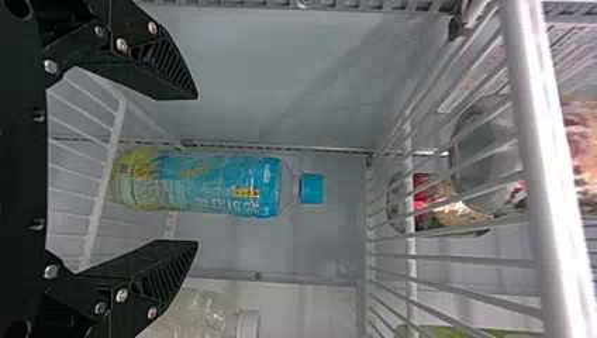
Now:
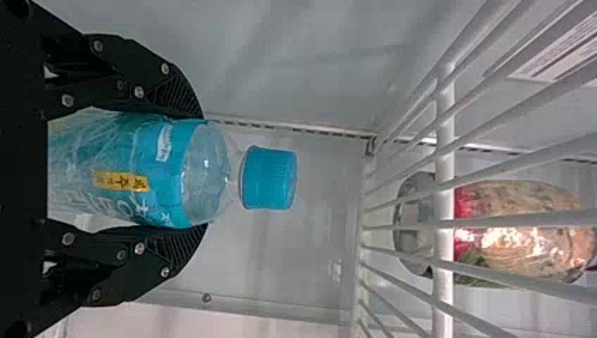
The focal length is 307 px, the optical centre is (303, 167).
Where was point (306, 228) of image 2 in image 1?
[327, 221]
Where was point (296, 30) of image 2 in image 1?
[322, 96]
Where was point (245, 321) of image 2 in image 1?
[289, 287]
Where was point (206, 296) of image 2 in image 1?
[258, 274]
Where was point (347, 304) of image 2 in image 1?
[360, 275]
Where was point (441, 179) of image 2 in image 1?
[405, 173]
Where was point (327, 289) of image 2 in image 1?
[345, 264]
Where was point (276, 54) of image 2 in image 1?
[309, 107]
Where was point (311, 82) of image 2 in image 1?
[329, 120]
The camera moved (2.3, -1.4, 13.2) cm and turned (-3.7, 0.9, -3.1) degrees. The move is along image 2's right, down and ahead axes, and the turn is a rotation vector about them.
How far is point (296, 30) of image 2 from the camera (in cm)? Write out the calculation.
In image 1: (322, 96)
Lens distortion: small
Corrected for the turn = (322, 96) rotated by (3.7, -0.9, 3.1) degrees = (322, 76)
Parallax in y = 76 - 30 = 46 px
Pixels from centre = 76 - 167 = -91 px
Depth = (focal length * move down - pixels from centre * move ahead) / parallax = (307 * (-1.4) - (-91) * 13.2) / 46 = (-429.8 - (-1201.2)) / 46 = 771.4 / 46 = 16.8 cm
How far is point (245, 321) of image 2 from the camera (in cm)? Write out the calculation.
In image 1: (289, 287)
Lens distortion: small
Corrected for the turn = (289, 287) rotated by (3.7, -0.9, 3.1) degrees = (279, 264)
Parallax in y = 264 - 321 = -57 px
Pixels from centre = 264 - 167 = 97 px
Depth = (focal length * move down - pixels from centre * move ahead) / parallax = (307 * (-1.4) - 97 * 13.2) / (-57) = (-429.8 - 1280.4) / (-57) = -1710.2 / (-57) = 30.0 cm
